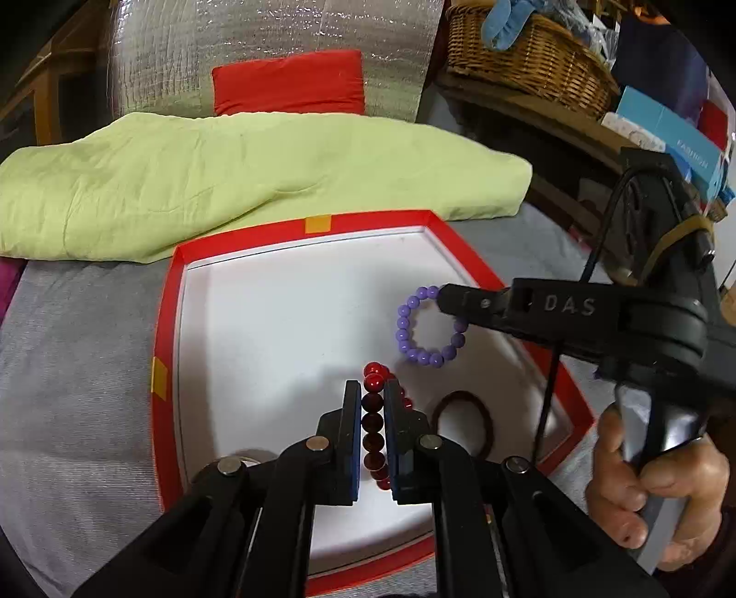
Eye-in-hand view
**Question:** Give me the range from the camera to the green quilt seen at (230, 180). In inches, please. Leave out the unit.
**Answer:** 9.5

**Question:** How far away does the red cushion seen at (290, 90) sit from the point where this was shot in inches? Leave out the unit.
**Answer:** 20.8

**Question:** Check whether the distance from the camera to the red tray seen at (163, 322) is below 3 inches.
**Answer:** no

